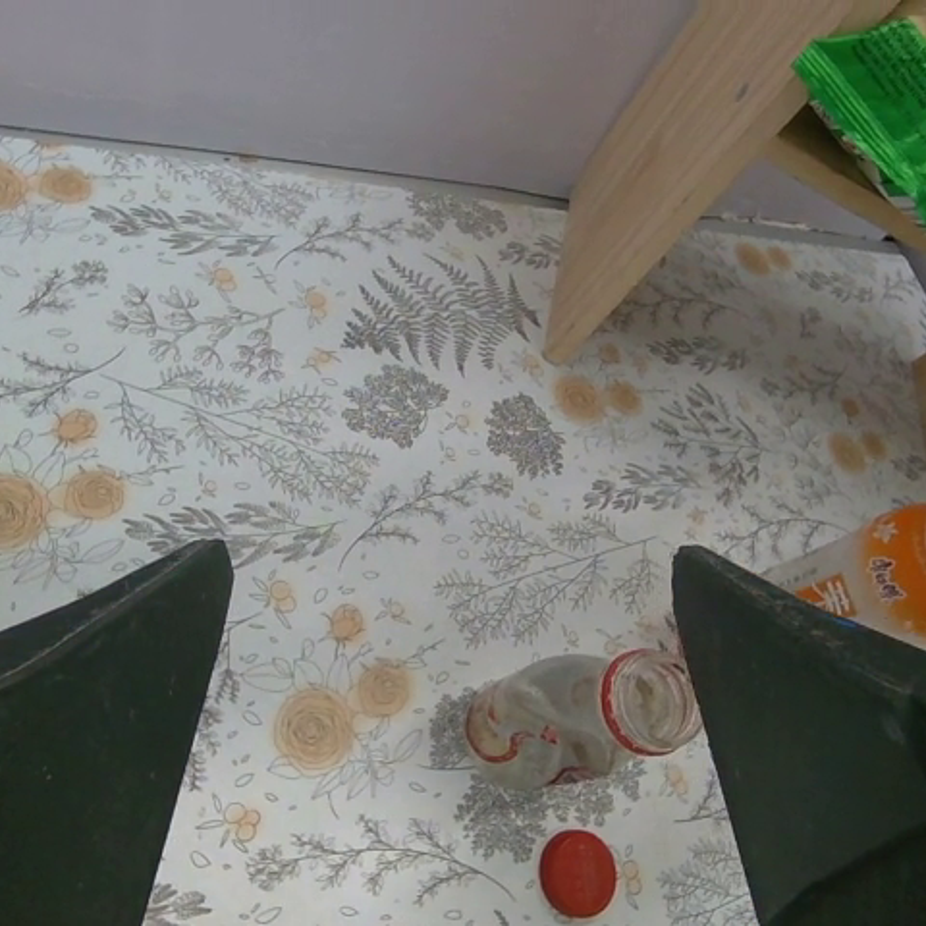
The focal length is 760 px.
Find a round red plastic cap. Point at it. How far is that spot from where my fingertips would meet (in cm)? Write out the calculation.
Where the fingertips would meet: pixel (448, 561), depth ≈ 14.9 cm
Round red plastic cap: pixel (575, 863), depth ≈ 38.1 cm
Forward = object depth - fingertip depth = 38.1 - 14.9 = 23.2 cm
Right of the fingertips ≈ 6.2 cm
Down from the fingertips ≈ 18.1 cm
Distance = sqrt(forward^2 + right^2 + down^2) = sqrt(23.2^2 + 6.2^2 + 18.1^2) = 30.1 cm
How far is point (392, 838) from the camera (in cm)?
36.2
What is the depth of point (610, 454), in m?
0.525
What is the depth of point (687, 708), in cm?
28.5
